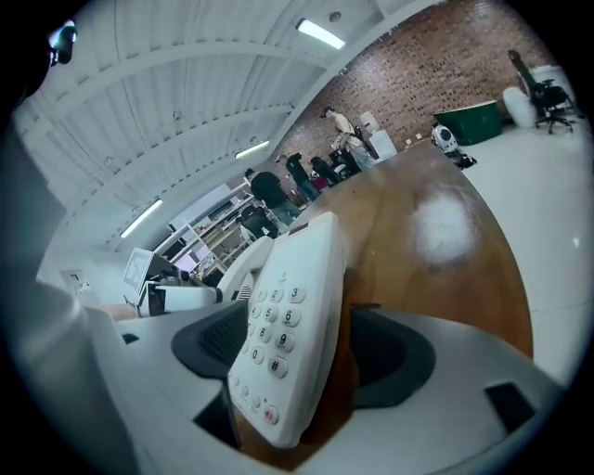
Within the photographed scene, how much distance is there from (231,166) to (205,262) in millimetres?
2919

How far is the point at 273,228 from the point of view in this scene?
272.2 centimetres

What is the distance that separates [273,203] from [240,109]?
6.746 ft

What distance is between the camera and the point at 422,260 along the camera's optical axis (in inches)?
4.25

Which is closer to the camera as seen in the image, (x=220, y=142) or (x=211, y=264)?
(x=211, y=264)

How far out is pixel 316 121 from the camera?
9.453 ft

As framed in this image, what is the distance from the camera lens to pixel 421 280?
0.096 meters

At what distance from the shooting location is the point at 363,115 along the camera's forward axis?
1943 millimetres

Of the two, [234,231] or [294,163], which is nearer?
[294,163]

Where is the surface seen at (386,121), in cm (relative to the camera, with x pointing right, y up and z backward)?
(170.6, 222.7, -201.4)

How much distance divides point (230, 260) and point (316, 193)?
2675 millimetres

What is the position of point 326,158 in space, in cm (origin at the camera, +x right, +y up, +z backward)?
(72.7, 206.9, -345.9)

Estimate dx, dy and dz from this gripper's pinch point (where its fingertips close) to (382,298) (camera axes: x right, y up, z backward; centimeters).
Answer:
(8.5, -0.6, -0.6)

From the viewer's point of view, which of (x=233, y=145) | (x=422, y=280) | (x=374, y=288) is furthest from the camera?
(x=233, y=145)

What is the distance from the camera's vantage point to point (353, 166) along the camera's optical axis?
285.0 cm

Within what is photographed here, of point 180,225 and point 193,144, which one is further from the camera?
point 180,225

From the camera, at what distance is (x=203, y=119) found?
1.678 meters

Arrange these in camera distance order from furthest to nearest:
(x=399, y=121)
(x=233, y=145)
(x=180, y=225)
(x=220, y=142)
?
(x=180, y=225) → (x=233, y=145) → (x=220, y=142) → (x=399, y=121)

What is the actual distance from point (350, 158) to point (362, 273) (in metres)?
3.310

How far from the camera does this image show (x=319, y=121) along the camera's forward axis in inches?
111.96

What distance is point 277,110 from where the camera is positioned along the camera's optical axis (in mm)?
2707

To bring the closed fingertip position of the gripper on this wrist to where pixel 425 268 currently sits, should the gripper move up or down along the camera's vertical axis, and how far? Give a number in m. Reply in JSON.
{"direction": "up", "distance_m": 0.022}

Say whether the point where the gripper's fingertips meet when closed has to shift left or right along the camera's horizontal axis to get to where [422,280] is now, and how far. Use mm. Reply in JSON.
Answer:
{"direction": "right", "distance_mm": 114}

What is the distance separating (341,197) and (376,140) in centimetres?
261.3

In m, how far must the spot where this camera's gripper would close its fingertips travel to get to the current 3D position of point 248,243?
3.614

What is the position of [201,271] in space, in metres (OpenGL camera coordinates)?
(-1.664, -0.626, -2.071)

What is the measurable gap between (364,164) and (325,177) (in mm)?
760
